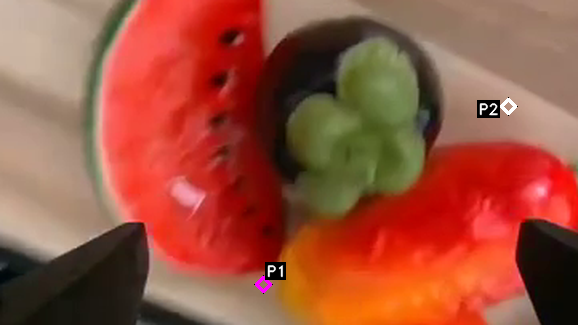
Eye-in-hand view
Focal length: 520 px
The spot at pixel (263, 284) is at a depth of 26.8 centimetres.
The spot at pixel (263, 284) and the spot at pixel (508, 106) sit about 14.6 centimetres from each other.
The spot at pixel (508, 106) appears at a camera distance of 20.3 centimetres.
